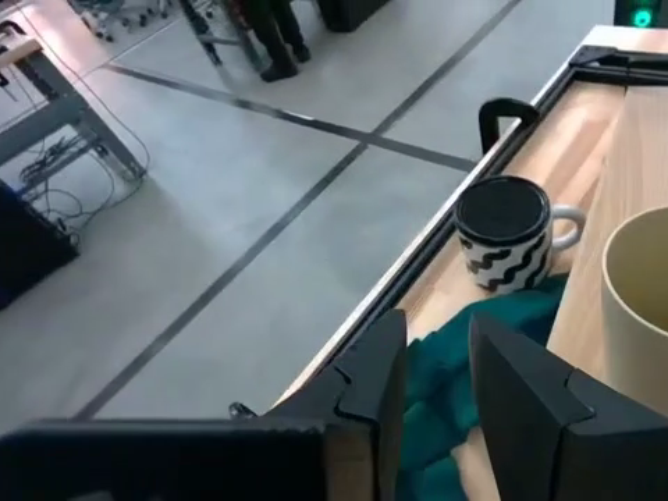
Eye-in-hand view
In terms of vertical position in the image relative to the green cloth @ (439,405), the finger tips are further up.
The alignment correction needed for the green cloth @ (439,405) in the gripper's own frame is 2.2 cm right and 22.2 cm down.
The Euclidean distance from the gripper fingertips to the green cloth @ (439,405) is 33.6 cm.
